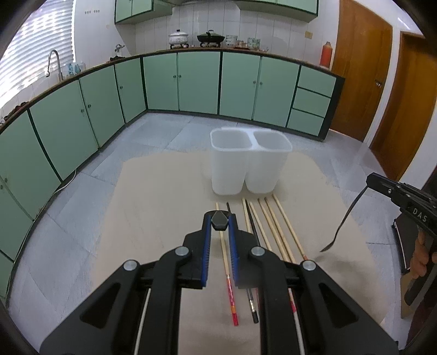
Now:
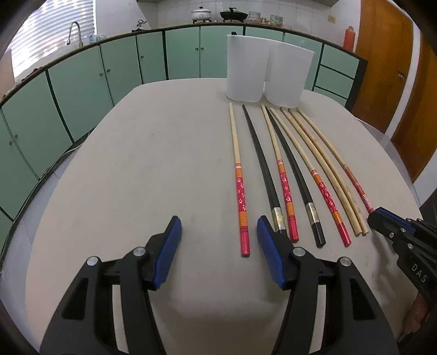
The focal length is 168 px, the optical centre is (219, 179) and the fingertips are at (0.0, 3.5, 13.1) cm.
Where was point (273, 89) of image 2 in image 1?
[253, 182]
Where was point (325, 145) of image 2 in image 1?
[292, 238]
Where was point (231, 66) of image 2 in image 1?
[216, 159]
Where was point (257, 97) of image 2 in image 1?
[239, 188]
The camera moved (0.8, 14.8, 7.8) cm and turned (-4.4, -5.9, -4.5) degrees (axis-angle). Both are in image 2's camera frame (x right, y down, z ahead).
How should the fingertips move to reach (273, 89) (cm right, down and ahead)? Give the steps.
Same point in image 1: (253, 182)
Lens distortion: too large to triangulate
Depth by eye ≈ 25.9 cm
Right of the camera ≈ 9.6 cm
Down from the camera ≈ -16.0 cm
Offset = (right, down, depth) - fingertips = (9.6, -16.0, 25.9) - (0.0, 3.5, 13.1) = (9.6, -19.5, 12.8) cm
Would closing now pinch that exact spot? no
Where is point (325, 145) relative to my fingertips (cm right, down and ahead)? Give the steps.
Same point in image 1: (292, 238)
Lens distortion: too large to triangulate
Depth by eye ≈ 20.4 cm
Right of the camera ≈ 15.2 cm
Down from the camera ≈ -4.9 cm
Offset = (right, down, depth) - fingertips = (15.2, -4.9, 20.4) - (0.0, 3.5, 13.1) = (15.2, -8.4, 7.3) cm
Would closing now pinch that exact spot? no
